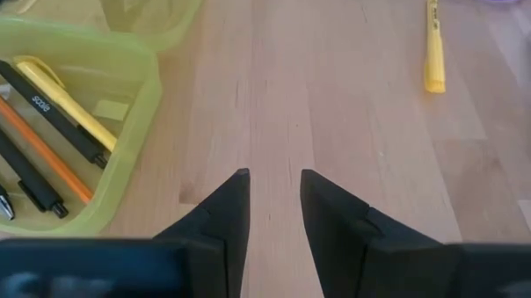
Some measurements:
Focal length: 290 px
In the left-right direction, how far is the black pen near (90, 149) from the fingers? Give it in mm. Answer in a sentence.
The left-right offset of the black pen near (90, 149) with respect to the end effector is 119 mm to the left.
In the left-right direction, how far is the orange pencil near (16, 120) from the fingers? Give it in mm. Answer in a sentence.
The left-right offset of the orange pencil near (16, 120) with respect to the end effector is 178 mm to the left.
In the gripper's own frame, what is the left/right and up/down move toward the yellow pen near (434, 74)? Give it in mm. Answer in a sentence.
In gripper coordinates, pointing the fingers straight at the yellow pen near (434, 74) calls for a shift of 144 mm to the right and 24 mm up.
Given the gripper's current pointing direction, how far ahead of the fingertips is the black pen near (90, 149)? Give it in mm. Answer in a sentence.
Depth-wise, along the approach, the black pen near (90, 149) lies in front of the fingers by 83 mm.
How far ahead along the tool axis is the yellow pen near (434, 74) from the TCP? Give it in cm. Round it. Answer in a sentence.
The remaining forward travel before the fingers are even with the yellow pen near (434, 74) is 15 cm.
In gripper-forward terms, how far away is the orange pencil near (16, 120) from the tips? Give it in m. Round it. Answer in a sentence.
The fingertips would come level with the orange pencil near (16, 120) after a forward move of 0.10 m.
